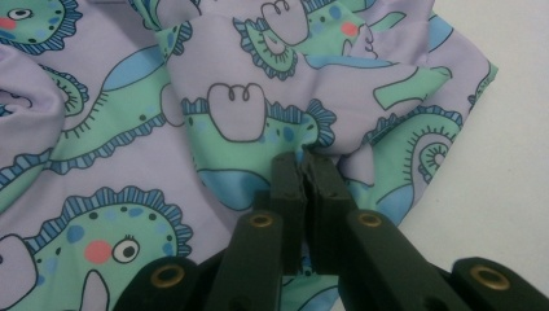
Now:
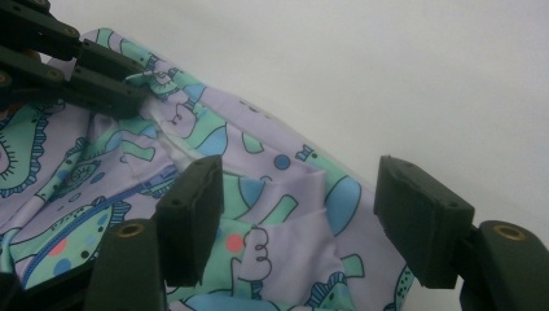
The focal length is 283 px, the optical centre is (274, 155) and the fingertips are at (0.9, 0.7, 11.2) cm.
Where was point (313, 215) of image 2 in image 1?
[421, 24]
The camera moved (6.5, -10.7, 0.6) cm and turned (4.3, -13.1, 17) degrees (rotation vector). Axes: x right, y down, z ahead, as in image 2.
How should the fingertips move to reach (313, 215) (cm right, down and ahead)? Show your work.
In image 1: (421, 24)
Lens distortion: small
With the camera's turn undone = (421, 24) rotated by (-4.3, 13.1, -17) degrees = (457, -18)
Parallax in y = -18 - 215 = -233 px
Pixels from centre = -18 - 155 = -173 px
Depth = (focal length × move down - pixels from centre × move ahead) / parallax = (283 × (-10.7) - (-173) × 0.6) / (-233) = (-3028.1 - (-103.8)) / (-233) = -2924.3 / (-233) = 12.6 cm
Right of the camera = (x - centre x) × depth / focal length = (313 - 274) × 12.6 / 283 = 1.7 cm
Down from the camera = (y - centre y) × depth / focal length = (215 - 155) × 12.6 / 283 = 2.7 cm
From the fingertips = (right, down, depth) - fingertips = (1.7, 2.7, 12.6) - (0.9, 0.7, 11.2) = (0.8, 2.0, 1.4) cm
Between the fingers? no
